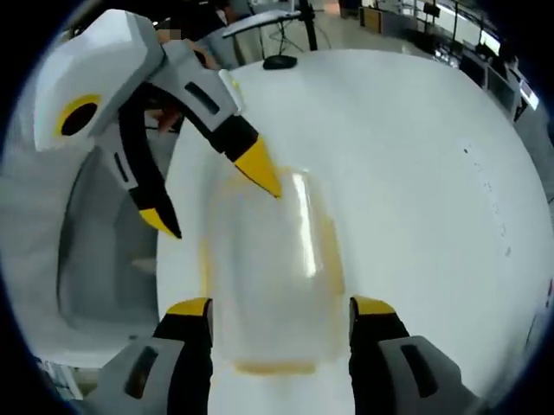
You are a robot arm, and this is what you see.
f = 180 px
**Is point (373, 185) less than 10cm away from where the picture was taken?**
No.

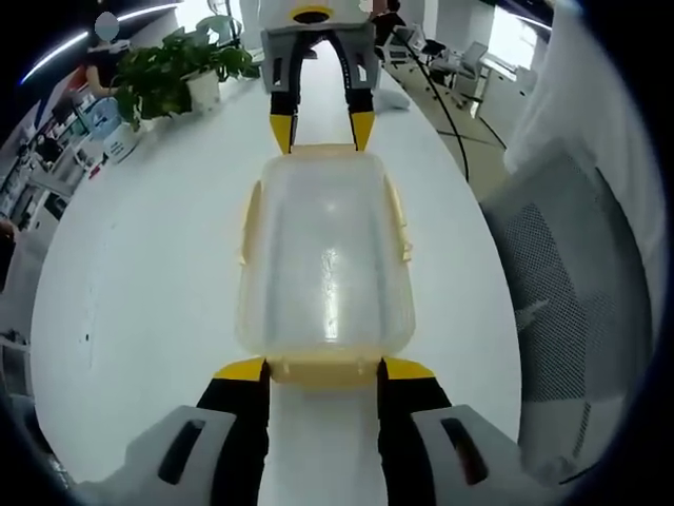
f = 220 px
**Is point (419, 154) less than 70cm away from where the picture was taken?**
Yes.

